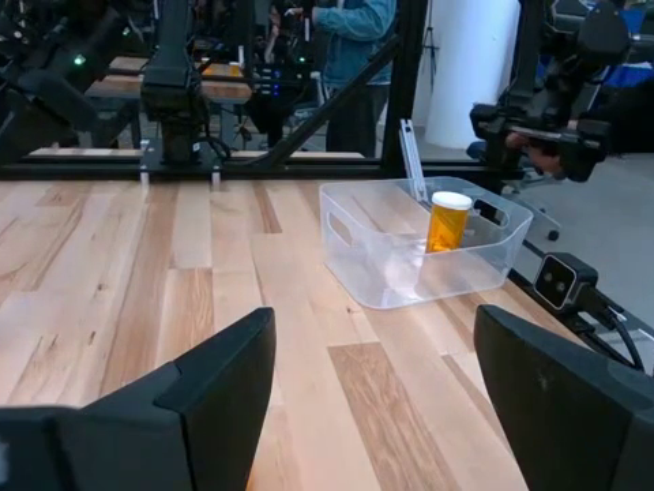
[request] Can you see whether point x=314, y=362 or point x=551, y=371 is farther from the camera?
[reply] Point x=314, y=362.
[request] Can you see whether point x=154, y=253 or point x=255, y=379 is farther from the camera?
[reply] Point x=154, y=253.
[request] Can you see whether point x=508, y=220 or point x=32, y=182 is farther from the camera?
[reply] Point x=32, y=182.
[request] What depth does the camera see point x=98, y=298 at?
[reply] About 406 mm.
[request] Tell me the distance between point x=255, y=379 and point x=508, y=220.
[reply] About 446 mm.
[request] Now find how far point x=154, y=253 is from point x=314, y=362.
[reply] About 244 mm.
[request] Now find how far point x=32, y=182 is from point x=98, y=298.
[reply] About 366 mm.
